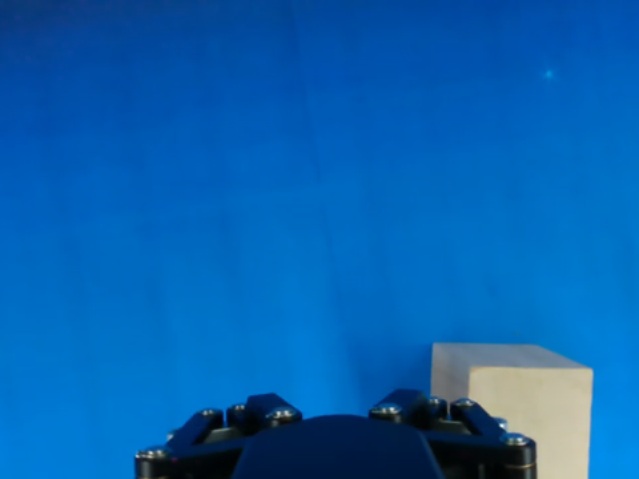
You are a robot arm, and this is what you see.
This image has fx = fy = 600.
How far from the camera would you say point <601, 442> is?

Its depth is about 33.9 centimetres.

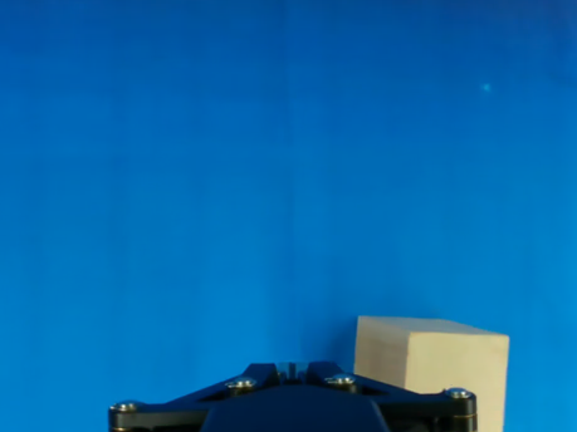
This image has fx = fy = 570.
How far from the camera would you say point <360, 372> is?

Its depth is about 32.9 centimetres.

